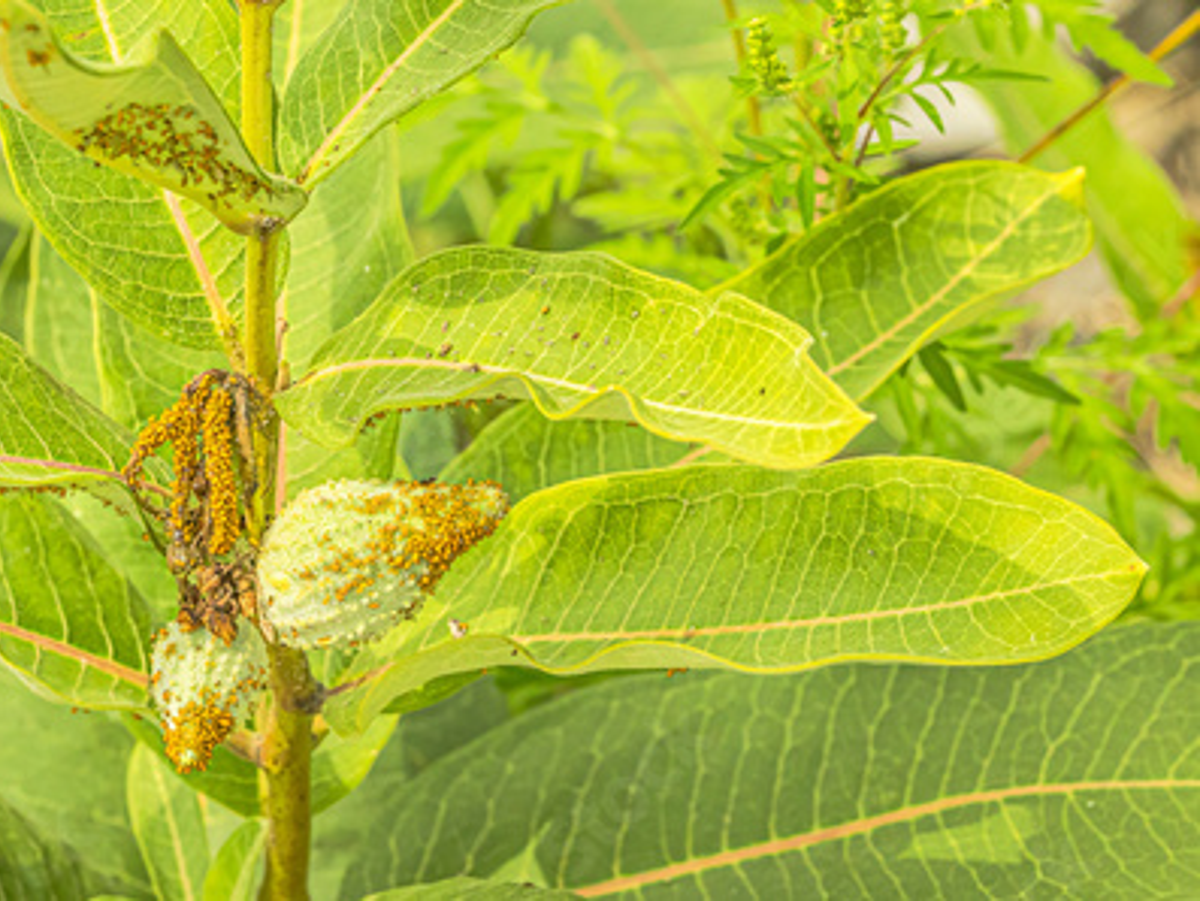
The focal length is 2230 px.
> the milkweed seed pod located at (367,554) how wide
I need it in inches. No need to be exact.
1 inch.
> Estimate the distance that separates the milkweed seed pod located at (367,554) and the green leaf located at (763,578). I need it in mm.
77 millimetres.
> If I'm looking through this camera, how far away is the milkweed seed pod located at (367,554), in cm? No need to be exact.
40 centimetres.
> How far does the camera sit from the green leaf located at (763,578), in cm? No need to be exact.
42 centimetres.
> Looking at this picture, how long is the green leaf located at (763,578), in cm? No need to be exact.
15 centimetres.
